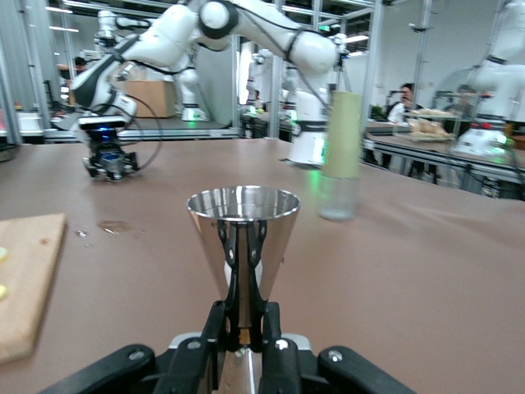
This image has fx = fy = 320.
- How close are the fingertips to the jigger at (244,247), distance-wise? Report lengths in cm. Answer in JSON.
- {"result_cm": 6.1}
